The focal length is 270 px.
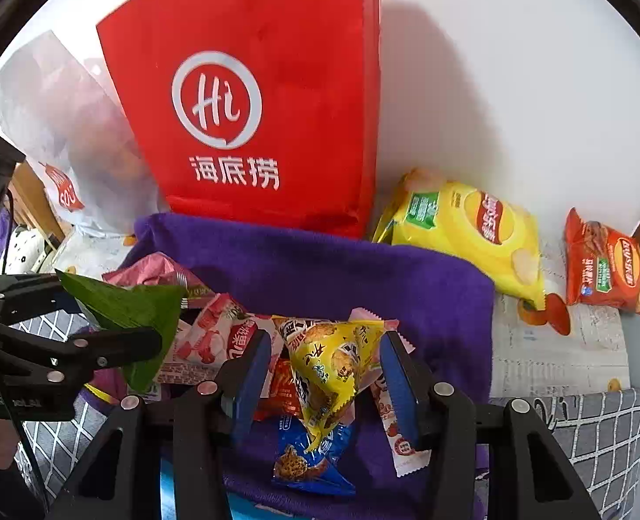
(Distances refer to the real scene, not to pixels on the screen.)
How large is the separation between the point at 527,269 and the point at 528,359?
86 millimetres

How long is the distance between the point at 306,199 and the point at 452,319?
0.483ft

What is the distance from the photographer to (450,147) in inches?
9.88

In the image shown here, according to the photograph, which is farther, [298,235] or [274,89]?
[298,235]

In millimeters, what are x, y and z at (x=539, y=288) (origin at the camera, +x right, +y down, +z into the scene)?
(215, 26, 200)

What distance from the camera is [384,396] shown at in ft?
0.508

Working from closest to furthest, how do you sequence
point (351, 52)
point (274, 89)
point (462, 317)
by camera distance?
point (351, 52) < point (274, 89) < point (462, 317)

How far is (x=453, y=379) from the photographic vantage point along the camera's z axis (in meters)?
0.155

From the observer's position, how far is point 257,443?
0.153 meters

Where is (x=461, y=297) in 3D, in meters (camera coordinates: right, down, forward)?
(0.109, 0.028, 0.189)

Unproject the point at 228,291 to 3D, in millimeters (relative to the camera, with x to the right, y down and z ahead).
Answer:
(-84, 28, 238)

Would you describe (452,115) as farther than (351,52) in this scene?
Yes

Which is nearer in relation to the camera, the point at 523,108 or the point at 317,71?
the point at 317,71

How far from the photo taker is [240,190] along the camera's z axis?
22.9 centimetres

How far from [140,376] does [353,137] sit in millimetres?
192

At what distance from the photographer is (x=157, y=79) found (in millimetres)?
153

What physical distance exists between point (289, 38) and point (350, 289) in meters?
0.196

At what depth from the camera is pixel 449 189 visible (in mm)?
246

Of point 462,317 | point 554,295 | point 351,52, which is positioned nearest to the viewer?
point 351,52

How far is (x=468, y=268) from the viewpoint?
0.650 ft

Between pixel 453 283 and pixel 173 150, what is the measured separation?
27.3cm

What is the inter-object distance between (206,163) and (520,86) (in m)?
0.315

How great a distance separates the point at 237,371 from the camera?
85mm
